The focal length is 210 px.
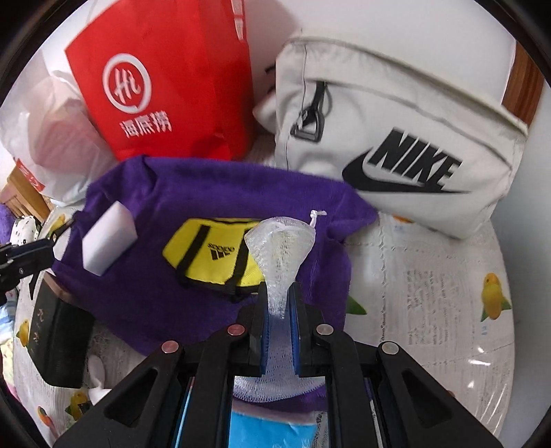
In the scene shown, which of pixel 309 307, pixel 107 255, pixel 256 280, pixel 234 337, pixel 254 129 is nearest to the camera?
pixel 234 337

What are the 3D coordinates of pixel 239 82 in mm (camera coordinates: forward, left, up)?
(207, 50, 186)

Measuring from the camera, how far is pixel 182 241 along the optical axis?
0.18m

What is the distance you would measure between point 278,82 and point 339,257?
0.19 meters

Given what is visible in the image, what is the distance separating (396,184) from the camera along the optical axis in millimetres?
180

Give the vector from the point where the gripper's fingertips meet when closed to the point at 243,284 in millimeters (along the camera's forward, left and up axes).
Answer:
(27, 29, -1)

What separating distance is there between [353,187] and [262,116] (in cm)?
13.6

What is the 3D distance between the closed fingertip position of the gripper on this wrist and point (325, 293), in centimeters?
4.1

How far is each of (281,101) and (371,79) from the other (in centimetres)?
10.0

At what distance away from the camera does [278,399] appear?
95 mm

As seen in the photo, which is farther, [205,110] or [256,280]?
[205,110]

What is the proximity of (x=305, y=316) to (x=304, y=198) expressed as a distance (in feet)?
0.48

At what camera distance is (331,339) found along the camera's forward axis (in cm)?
7.1

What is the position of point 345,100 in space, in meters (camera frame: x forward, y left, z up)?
(0.159, -0.059, 0.122)

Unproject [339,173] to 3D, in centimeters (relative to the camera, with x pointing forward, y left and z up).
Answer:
(20.0, -5.9, 6.1)

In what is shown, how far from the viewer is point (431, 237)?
0.21 meters

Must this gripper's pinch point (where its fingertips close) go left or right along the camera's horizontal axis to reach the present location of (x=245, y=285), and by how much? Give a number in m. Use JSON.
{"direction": "left", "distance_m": 0.027}

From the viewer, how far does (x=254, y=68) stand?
0.781 feet

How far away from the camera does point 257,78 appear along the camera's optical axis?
24.7 centimetres

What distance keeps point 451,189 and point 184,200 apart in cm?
30.4

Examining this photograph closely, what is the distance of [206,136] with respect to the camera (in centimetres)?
21.4

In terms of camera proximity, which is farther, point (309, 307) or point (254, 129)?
point (254, 129)

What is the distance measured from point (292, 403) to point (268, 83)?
0.35m

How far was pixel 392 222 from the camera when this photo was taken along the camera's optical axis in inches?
8.65

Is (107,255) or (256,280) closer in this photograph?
(256,280)

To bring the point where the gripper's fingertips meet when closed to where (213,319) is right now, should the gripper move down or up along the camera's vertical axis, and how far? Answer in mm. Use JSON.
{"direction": "down", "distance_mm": 38}

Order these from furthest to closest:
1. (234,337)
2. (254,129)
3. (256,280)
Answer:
(254,129)
(256,280)
(234,337)
